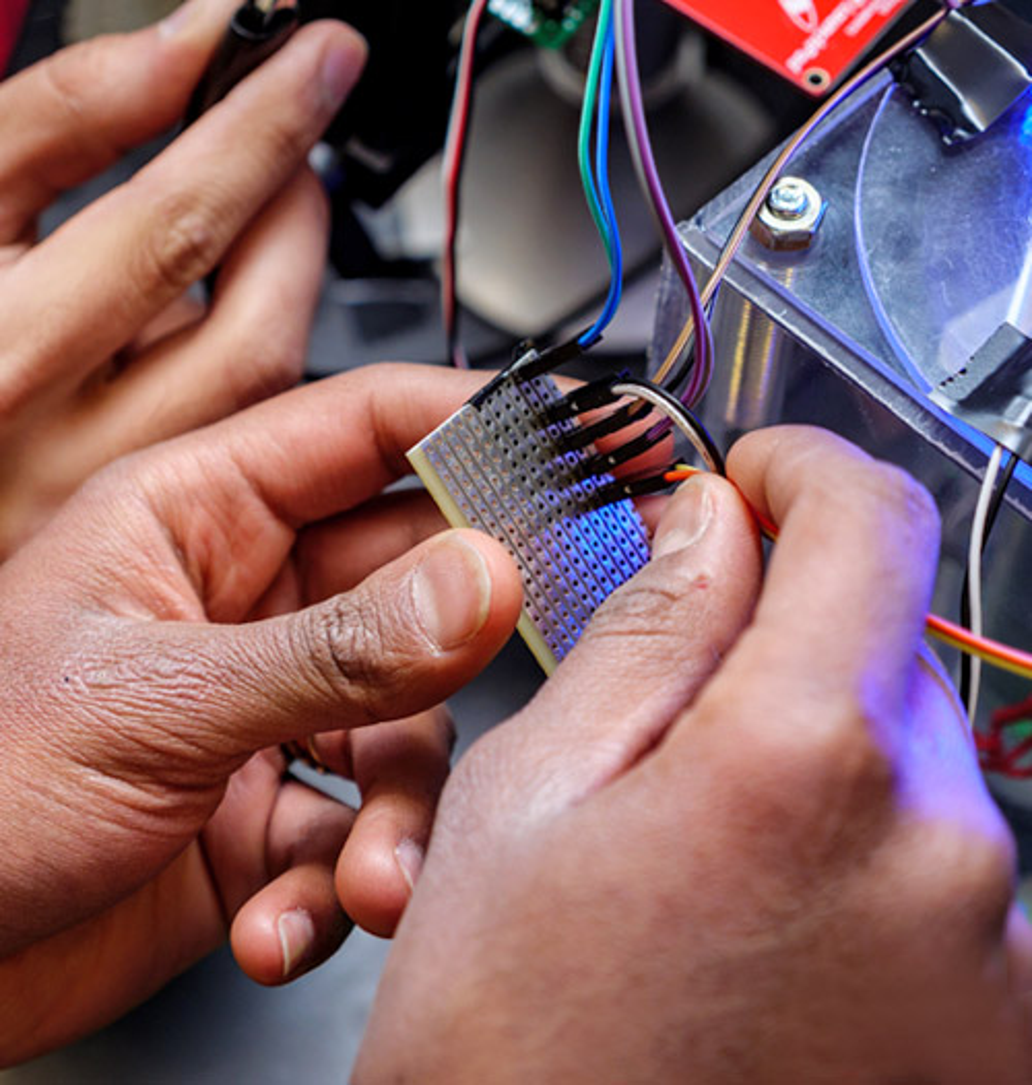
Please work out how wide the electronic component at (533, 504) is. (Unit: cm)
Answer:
2.8 centimetres
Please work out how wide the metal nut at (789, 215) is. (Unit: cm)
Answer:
1.1 centimetres
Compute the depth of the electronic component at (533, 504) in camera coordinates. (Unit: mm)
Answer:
290 millimetres
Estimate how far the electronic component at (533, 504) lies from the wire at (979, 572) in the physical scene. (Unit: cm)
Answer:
7.6 centimetres
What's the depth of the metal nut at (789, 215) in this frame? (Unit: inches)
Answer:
11.1 inches
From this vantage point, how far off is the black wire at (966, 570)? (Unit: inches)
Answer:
10.6 inches
